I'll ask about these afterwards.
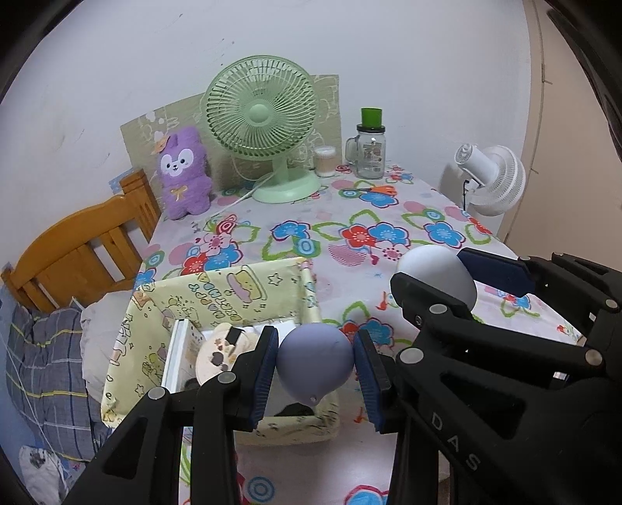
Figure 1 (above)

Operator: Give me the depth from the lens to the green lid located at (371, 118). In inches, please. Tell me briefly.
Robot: The green lid located at (371, 118) sits about 18.5 inches away.
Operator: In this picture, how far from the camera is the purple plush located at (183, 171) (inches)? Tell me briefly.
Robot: It's roughly 17.9 inches from the lens.
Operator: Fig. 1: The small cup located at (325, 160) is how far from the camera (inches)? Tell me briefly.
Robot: About 22.6 inches from the camera.
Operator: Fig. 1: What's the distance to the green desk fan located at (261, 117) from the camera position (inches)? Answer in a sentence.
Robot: The camera is 13.3 inches from the green desk fan located at (261, 117).
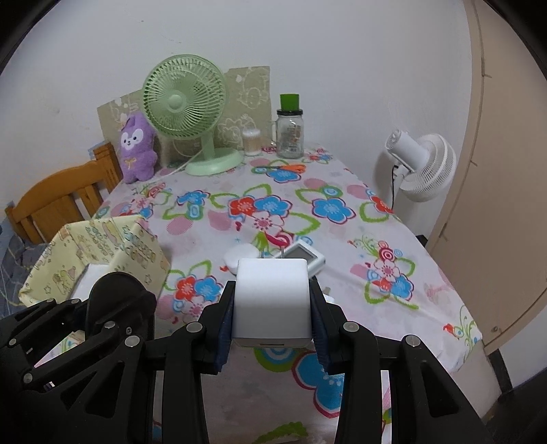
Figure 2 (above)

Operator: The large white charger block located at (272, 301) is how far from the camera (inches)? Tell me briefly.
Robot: Roughly 3.9 inches.
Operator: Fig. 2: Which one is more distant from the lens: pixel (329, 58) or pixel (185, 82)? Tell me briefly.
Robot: Pixel (329, 58), it's more distant.
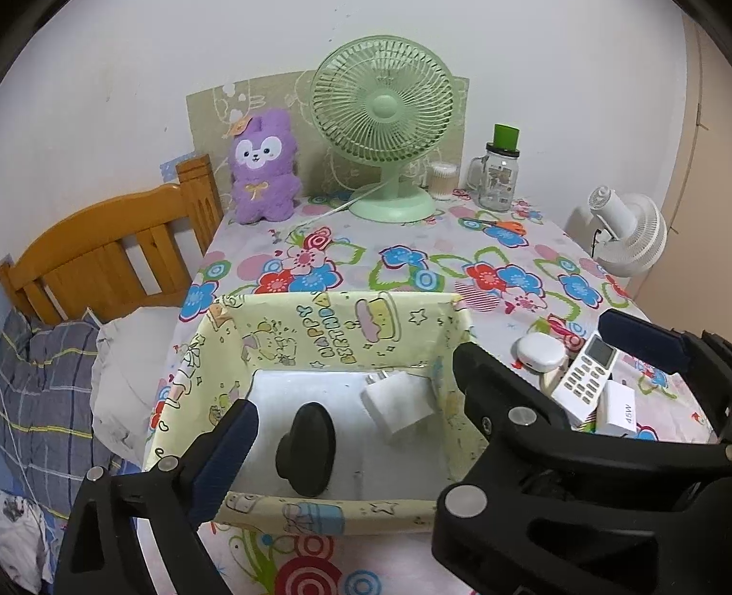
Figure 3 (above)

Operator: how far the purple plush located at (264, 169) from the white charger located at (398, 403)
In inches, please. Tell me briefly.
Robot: About 18.0 inches, straight-line.
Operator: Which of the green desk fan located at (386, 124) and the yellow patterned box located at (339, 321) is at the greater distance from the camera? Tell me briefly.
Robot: My answer is the green desk fan.
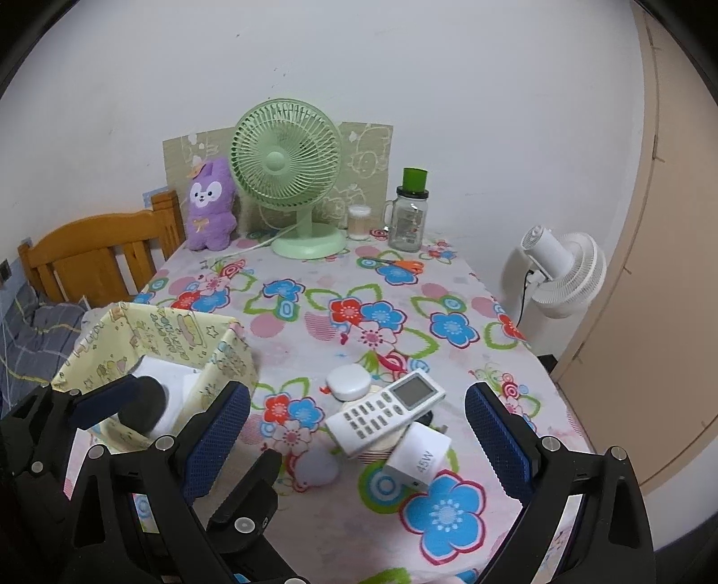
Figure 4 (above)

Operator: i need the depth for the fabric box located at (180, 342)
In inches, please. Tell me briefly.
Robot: Looks like 10.9 inches.
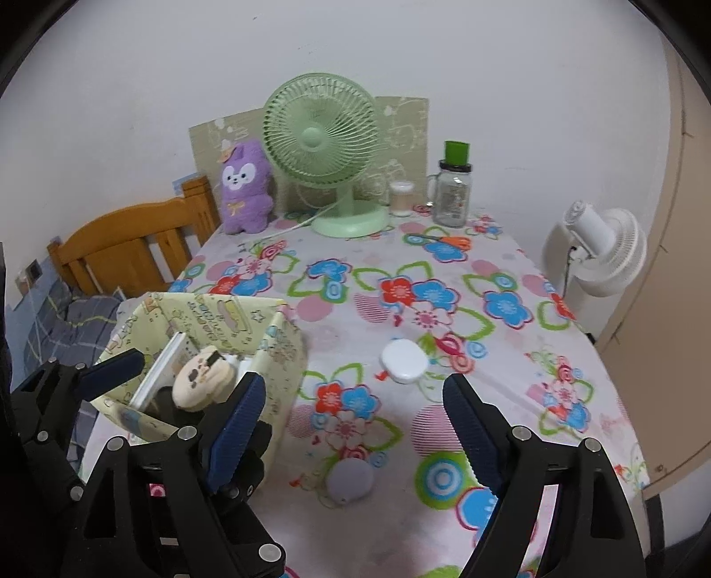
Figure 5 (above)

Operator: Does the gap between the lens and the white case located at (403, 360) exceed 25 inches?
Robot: No
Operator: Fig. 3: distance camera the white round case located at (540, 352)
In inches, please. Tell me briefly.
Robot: I'd estimate 10.2 inches.
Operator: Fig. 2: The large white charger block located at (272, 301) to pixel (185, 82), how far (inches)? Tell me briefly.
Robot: 18.2 inches or so.
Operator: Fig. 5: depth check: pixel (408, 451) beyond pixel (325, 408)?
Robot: No
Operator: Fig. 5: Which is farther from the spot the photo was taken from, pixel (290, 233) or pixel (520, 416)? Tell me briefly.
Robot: Pixel (290, 233) is the farther one.
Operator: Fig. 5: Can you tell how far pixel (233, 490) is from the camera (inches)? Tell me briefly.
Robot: 2.9 inches.
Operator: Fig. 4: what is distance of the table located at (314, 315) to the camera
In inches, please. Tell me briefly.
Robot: It's 16.3 inches away.
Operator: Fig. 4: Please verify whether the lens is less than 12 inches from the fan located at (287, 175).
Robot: No
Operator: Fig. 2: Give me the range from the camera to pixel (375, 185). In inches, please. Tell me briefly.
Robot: I'd say 33.7 inches.
